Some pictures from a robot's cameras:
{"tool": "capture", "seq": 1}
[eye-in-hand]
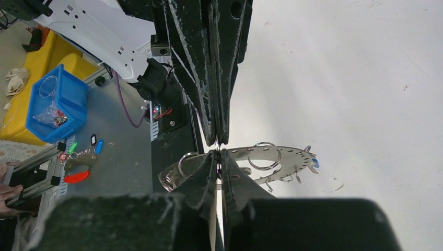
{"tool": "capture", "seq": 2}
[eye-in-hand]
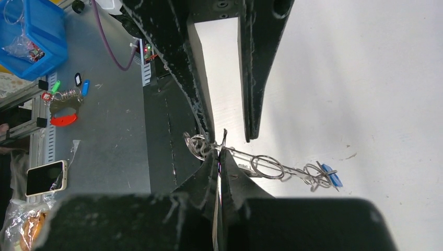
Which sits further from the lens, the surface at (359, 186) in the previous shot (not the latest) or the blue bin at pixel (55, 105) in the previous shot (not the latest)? The blue bin at pixel (55, 105) in the previous shot (not the latest)
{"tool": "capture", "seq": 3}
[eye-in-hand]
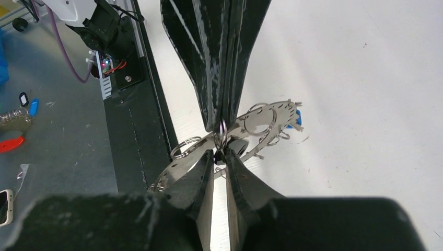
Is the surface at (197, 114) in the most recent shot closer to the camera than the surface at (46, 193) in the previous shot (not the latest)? Yes
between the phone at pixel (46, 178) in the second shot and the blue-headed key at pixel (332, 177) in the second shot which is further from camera The phone
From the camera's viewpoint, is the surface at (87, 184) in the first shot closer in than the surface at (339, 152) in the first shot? No
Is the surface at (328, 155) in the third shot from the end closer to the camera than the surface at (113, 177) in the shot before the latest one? Yes
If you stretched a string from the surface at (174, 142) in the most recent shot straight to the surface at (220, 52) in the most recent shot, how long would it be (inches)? 15.1 inches
